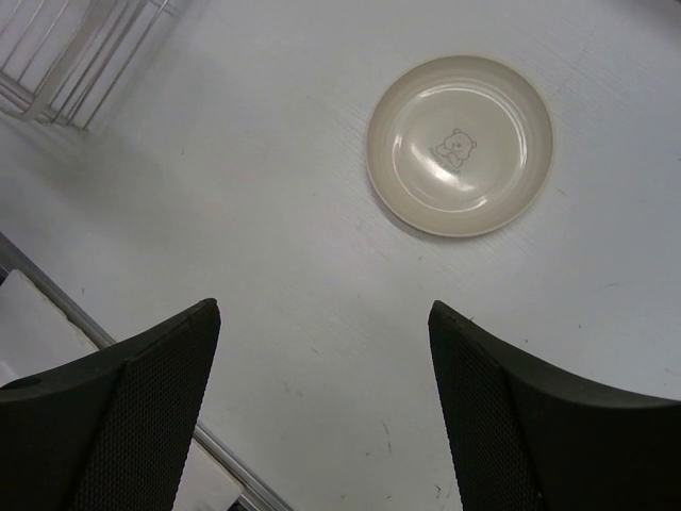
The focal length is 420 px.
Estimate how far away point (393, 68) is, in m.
0.481
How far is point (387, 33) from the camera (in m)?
0.484
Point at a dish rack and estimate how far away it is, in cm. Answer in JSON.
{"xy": [69, 52], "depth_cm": 51.1}
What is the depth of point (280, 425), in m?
0.482
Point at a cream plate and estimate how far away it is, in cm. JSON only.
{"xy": [460, 143], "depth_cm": 46.4}
